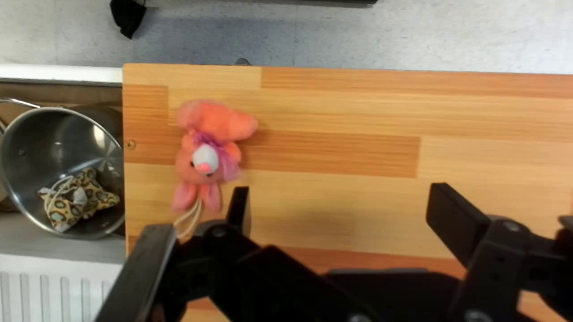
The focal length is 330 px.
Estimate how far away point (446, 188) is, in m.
0.149
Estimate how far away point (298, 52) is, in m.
0.862
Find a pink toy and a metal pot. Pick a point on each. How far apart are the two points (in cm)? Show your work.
Pink toy: pixel (217, 125), depth: about 24.0 cm
Metal pot: pixel (60, 140), depth: about 35.7 cm
Difference in the image plane: about 19.6 cm
Depth difference = 35.7 - 24.0 = 11.7 cm
Distance = sqrt(difference in the image plane^2 + depth difference^2) = sqrt(19.6^2 + 11.7^2) = 22.8 cm
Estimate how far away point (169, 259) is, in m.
0.099
